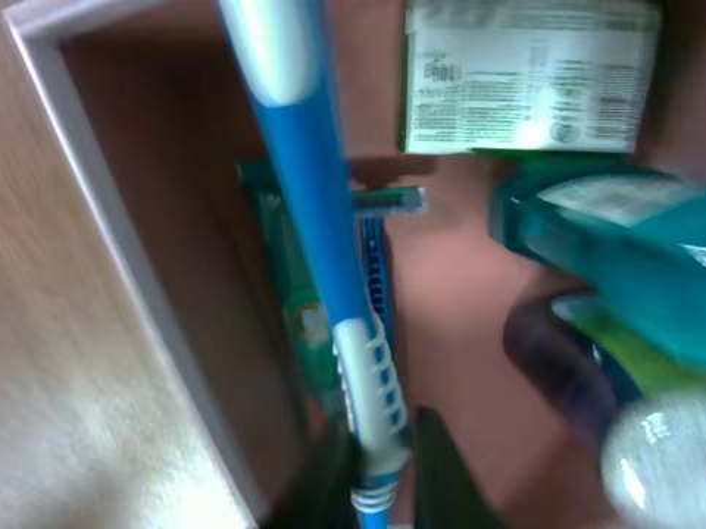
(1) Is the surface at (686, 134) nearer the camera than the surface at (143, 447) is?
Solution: yes
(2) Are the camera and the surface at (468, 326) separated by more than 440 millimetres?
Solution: no
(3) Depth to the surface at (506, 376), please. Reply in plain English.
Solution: Close to 229 millimetres.
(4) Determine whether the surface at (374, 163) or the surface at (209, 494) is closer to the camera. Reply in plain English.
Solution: Looks like the surface at (374, 163).
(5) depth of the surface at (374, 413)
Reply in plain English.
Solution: About 85 millimetres from the camera.
